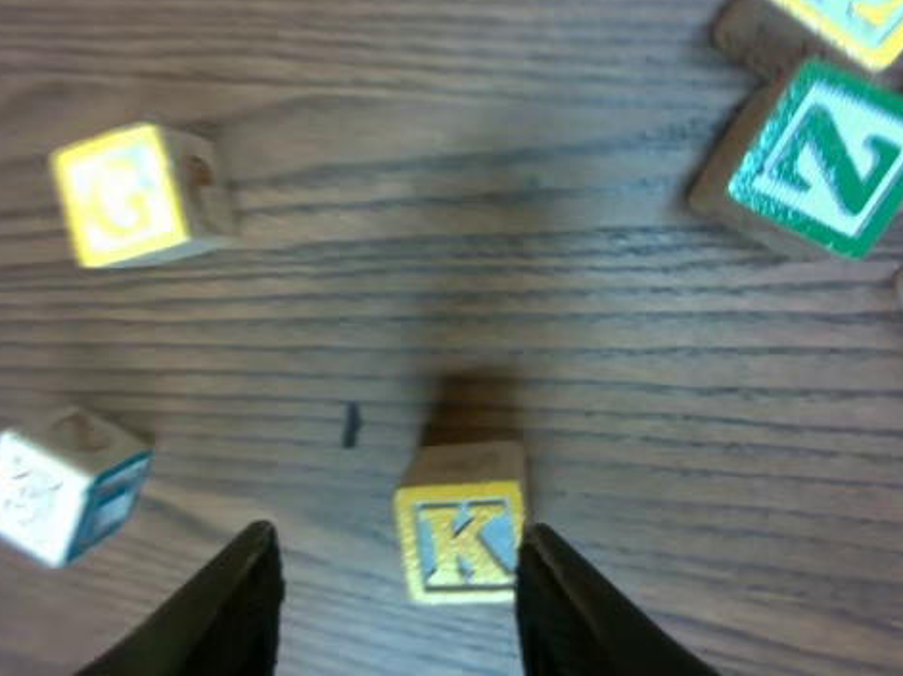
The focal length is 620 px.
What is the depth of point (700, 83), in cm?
15.0
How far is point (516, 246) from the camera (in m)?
0.164
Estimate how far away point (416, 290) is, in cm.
17.1
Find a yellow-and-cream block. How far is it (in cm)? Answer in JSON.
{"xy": [133, 194], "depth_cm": 15.0}
